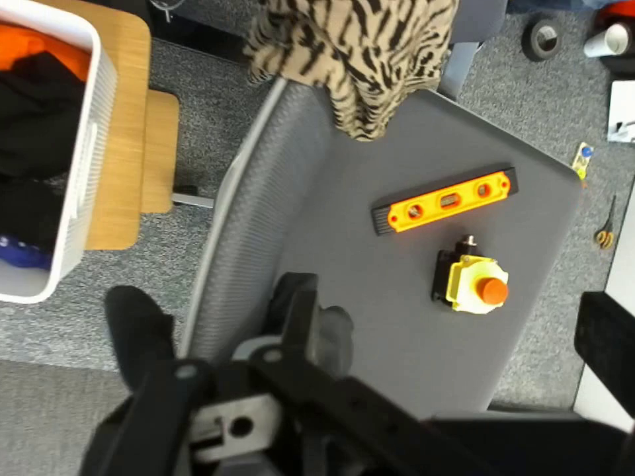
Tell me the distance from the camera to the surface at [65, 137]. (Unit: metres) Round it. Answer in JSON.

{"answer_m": 0.6}

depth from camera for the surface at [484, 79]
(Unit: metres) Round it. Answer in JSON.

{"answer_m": 1.6}

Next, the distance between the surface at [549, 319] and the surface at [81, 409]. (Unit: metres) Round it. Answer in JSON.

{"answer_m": 1.6}

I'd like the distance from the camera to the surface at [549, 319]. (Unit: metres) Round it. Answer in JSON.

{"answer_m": 1.8}

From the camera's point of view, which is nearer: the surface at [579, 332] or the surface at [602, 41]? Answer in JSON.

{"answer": "surface at [579, 332]"}

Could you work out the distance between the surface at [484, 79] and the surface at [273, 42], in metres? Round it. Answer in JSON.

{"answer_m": 1.5}

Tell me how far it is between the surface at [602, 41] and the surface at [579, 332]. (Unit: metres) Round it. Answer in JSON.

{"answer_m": 1.8}

